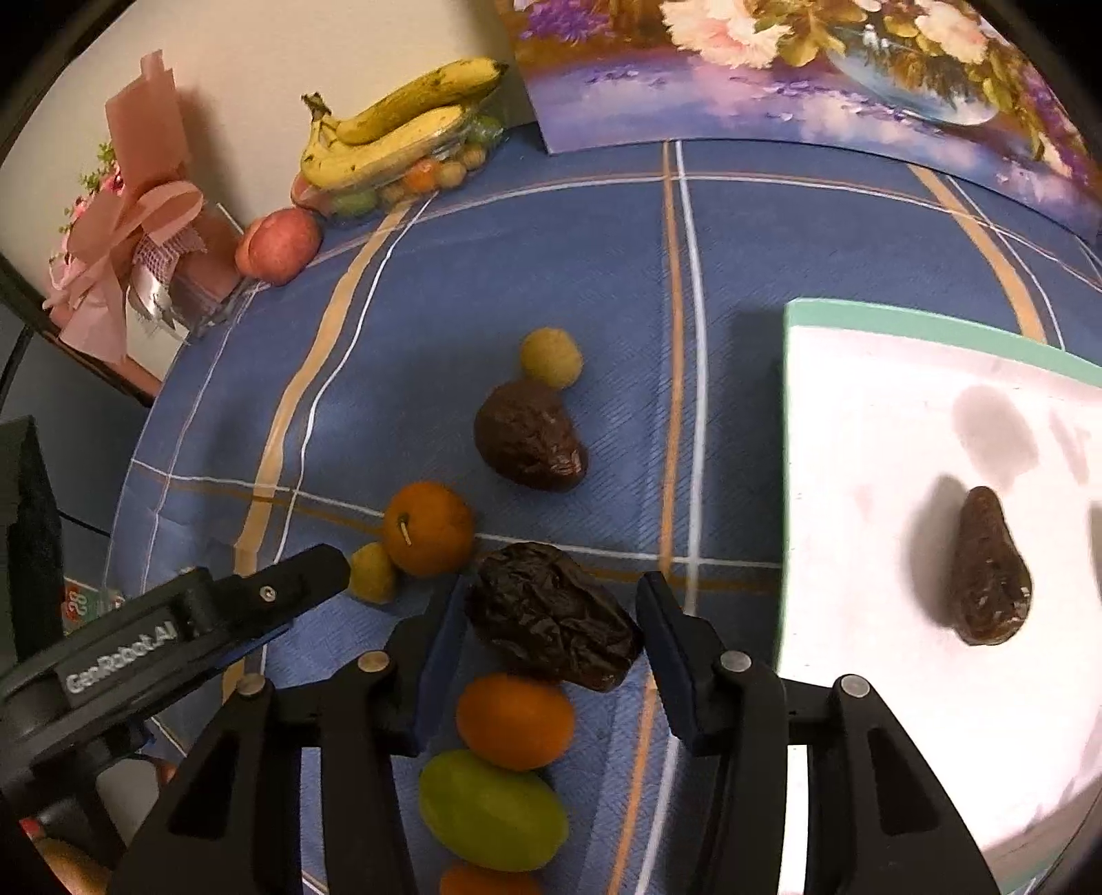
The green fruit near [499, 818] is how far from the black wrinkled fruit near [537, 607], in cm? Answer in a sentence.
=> The segment joining the black wrinkled fruit near [537, 607] and the green fruit near [499, 818] has a length of 7 cm.
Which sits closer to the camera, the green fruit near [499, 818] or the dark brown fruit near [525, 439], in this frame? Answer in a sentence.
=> Depth-wise, of the green fruit near [499, 818] and the dark brown fruit near [525, 439], the nearer is the green fruit.
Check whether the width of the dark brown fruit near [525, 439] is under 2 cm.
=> No
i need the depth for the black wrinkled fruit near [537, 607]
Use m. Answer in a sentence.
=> The camera is separated from the black wrinkled fruit near [537, 607] by 0.11 m.
